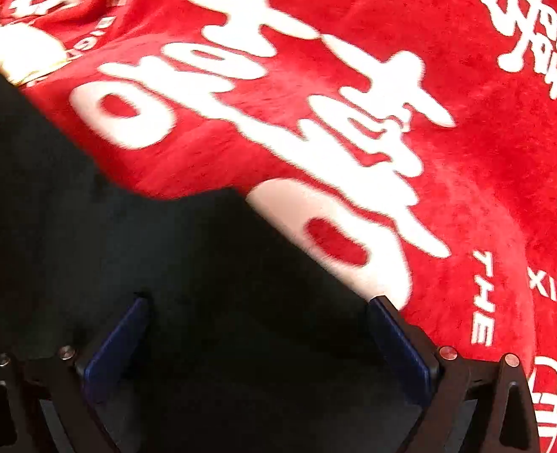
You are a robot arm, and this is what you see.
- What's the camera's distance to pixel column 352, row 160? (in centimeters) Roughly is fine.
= 20
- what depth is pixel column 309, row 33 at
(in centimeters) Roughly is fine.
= 24
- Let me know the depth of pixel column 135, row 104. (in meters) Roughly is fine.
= 0.17
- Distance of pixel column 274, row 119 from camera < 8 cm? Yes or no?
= no
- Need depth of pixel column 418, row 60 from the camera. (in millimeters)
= 212
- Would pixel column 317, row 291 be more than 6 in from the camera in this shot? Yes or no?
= no
